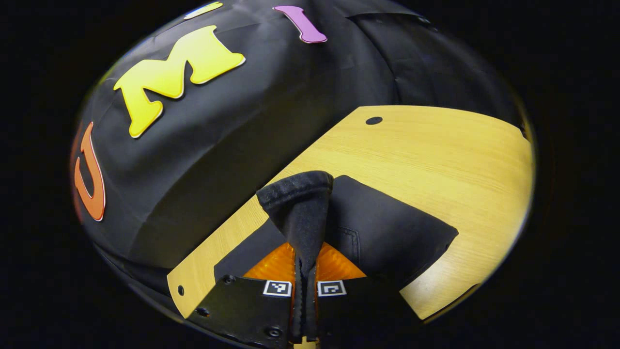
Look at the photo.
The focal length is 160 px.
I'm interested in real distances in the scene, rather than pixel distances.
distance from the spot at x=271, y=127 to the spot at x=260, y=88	109 millimetres
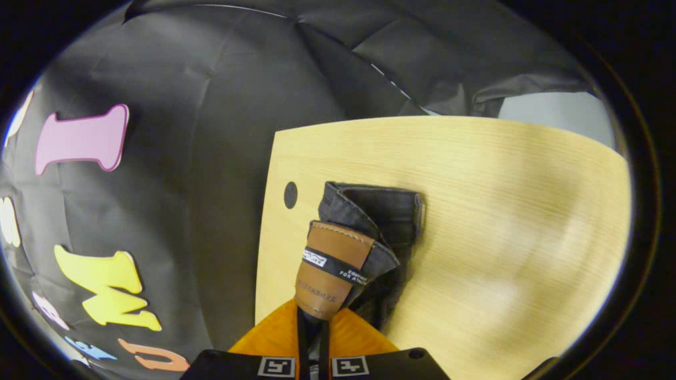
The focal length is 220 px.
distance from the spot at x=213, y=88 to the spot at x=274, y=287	582 millimetres
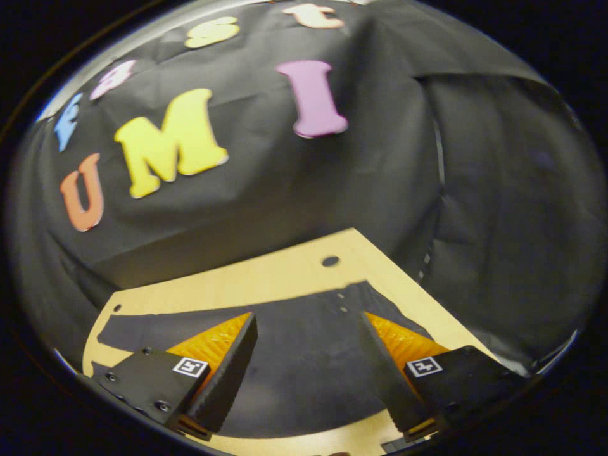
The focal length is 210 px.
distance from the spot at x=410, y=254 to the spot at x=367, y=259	414 millimetres
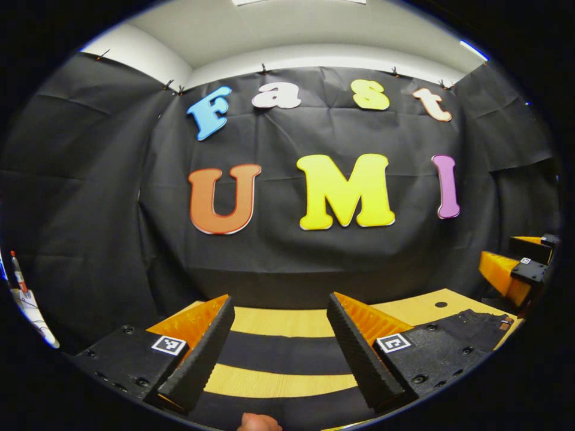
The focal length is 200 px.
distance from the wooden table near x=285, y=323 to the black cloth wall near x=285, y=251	249 millimetres
